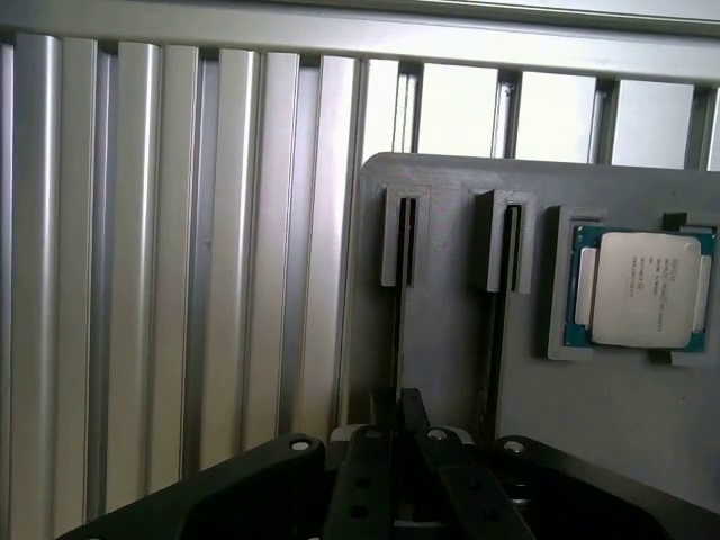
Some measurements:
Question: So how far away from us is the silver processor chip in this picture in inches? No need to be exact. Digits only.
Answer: 6

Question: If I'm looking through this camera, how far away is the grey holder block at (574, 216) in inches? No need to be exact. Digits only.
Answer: 6

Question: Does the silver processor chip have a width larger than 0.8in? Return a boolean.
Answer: True

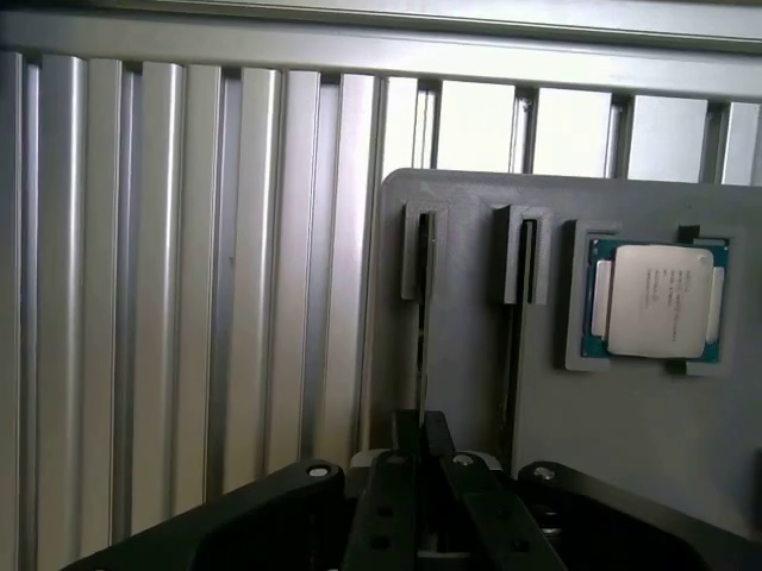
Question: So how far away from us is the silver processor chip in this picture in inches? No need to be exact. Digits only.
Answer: 7

